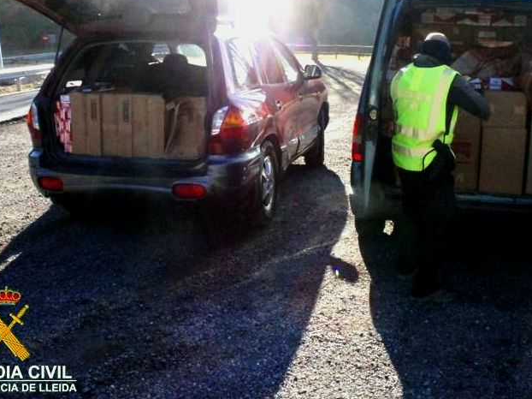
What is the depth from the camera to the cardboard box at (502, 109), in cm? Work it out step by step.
Edge pixels: (483, 123), (525, 123)
True span across the view ≈ 31.3 cm
Span in pixels = 525 − 483 = 42 px
Focal length ≈ 650 px
Distance from the camera = focal length × true span ÷ span in pixels = 650 × 31.3 ÷ 42 = 484.4 cm
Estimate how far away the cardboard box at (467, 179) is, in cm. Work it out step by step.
Edge pixels: (466, 163), (466, 191)
True span across the view ≈ 21.7 cm
Span in pixels = 191 − 163 = 28 px
Distance from the camera = focal length × true span ÷ span in pixels = 650 × 21.7 ÷ 28 = 503.8 cm
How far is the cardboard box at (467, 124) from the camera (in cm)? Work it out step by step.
Edge pixels: (462, 110), (462, 138)
True span across the view ≈ 21.4 cm
Span in pixels = 138 − 110 = 28 px
Distance from the camera = focal length × true span ÷ span in pixels = 650 × 21.4 ÷ 28 = 496.8 cm
